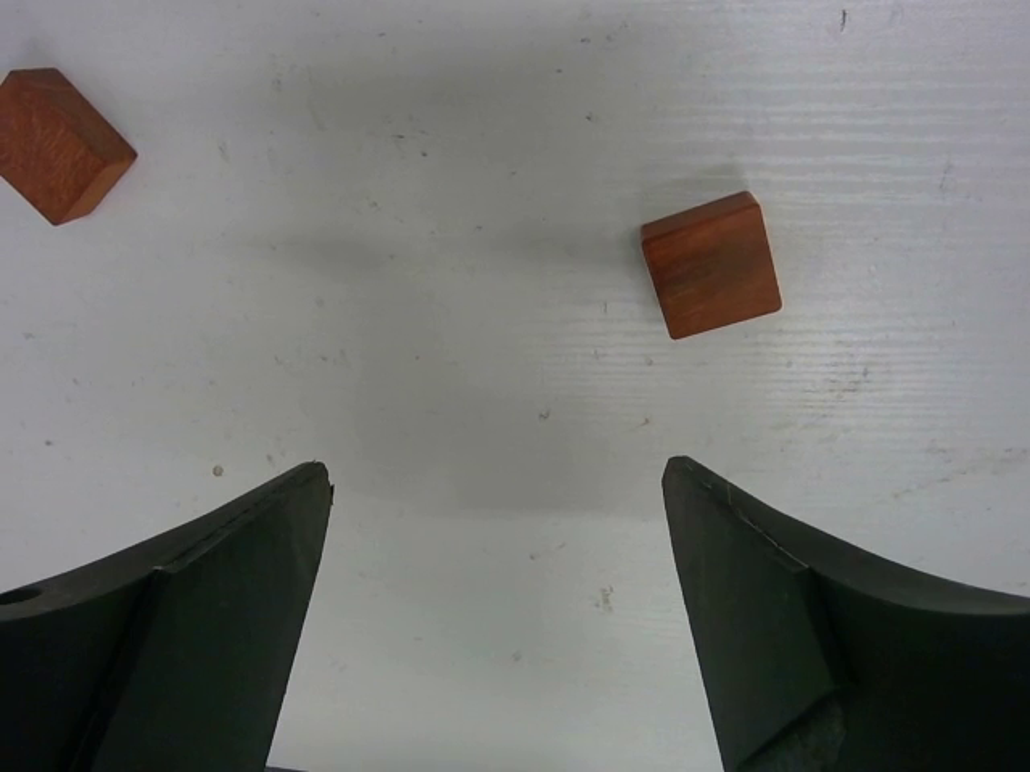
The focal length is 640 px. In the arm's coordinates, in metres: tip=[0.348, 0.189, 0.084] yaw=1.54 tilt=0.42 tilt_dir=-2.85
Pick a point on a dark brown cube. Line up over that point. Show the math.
Dark brown cube: at (66, 156)
Where the gripper would land: (527, 369)
Offset right in the image ≈ -0.124 m
Offset up in the image ≈ 0.065 m
Image right, in the arm's axes = (cos(yaw), sin(yaw)) = (cos(1.54), sin(1.54)) = (0.031, 1.000)
Image up, in the arm's axes = (-sin(yaw), cos(yaw)) = (-1.000, 0.031)
Move = offset right · image right + offset up · image up = -0.124 · (0.031, 1.000) + 0.065 · (-1.000, 0.031) = (-0.069, -0.122) m
Goal = tip + move = (0.348, 0.189) + (-0.069, -0.122) = (0.279, 0.067) m
Length of the move = √((-0.069)² + (-0.122)²) = 0.140 m
Lined up to begin with (within 0.02 m)? 0.140 ≥ 0.02, so no
